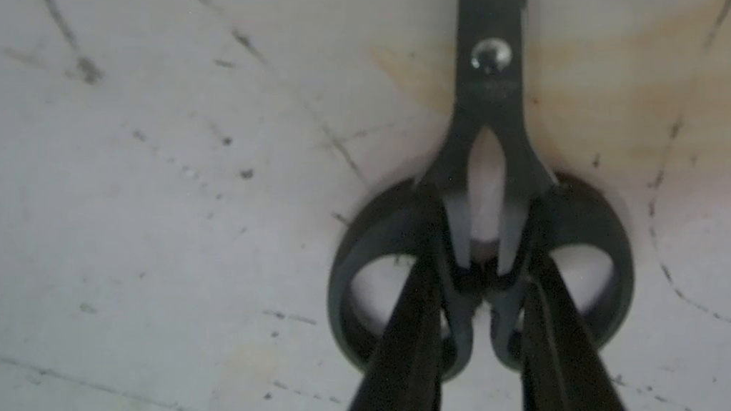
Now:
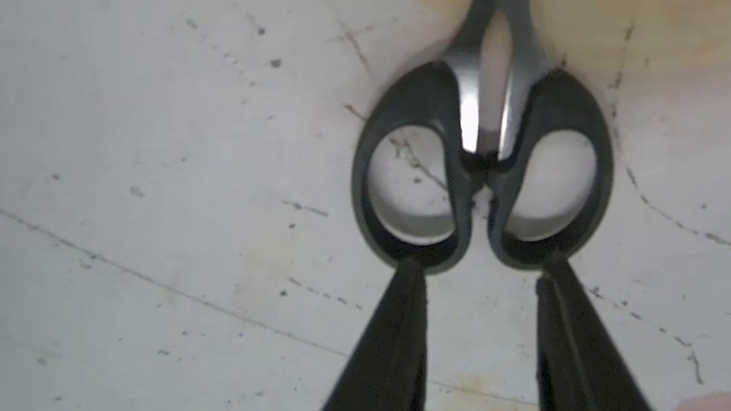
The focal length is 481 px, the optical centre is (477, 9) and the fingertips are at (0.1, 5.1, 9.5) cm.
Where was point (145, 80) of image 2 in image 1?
[86, 197]
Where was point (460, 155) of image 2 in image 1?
[452, 274]
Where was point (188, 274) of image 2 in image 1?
[156, 383]
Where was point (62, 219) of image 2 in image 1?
[1, 338]
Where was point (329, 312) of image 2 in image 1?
out of view
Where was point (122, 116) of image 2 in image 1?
[61, 234]
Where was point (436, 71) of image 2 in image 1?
[416, 195]
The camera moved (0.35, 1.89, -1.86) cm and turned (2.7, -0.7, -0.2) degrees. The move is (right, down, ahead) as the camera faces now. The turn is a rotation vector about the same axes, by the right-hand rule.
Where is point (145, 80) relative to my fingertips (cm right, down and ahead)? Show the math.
Match in image 1: (86, 197)
Lens distortion: small
Corrected for the turn = (86, 197) rotated by (-2.7, 0.7, 0.2) degrees = (87, 220)
Parallax in y = 220 - 80 = 140 px
Pixels from centre = 220 - 9 = 211 px
Depth = (focal length * move down - pixels from centre * move ahead) / parallax = (481 * 1.89 - 211 * (-1.86)) / 140 = (909.09 - (-392.46)) / 140 = 1301.55 / 140 = 9.3 cm
Right of the camera = (x - centre x) * depth / focal length = (145 - 477) * 9.3 / 481 = -6.4 cm
Down from the camera = (y - centre y) * depth / focal length = (80 - 9) * 9.3 / 481 = 1.4 cm
From the fingertips = (right, down, depth) - fingertips = (-6.4, 1.4, 9.3) - (0.1, 5.1, 9.5) = (-6.5, -3.7, -0.2) cm
Is that point where the fingertips would close? no
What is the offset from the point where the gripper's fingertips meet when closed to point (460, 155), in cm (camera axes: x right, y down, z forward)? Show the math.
Match in image 1: (452, 274)
Lens distortion: small
Corrected for the turn = (452, 274) rotated by (-2.7, 0.7, 0.2) degrees = (456, 304)
Parallax in y = 304 - 155 = 149 px
Pixels from centre = 304 - 9 = 295 px
Depth = (focal length * move down - pixels from centre * move ahead) / parallax = (481 * 1.89 - 295 * (-1.86)) / 149 = (909.09 - (-548.7)) / 149 = 1457.79 / 149 = 9.8 cm
Right of the camera ~ -0.3 cm
Down from the camera ~ 2.8 cm
From the fingertips = (right, down, depth) - fingertips = (-0.3, 2.8, 9.8) - (0.1, 5.1, 9.5) = (-0.4, -2.3, 0.3) cm
Is that point where the fingertips would close? no
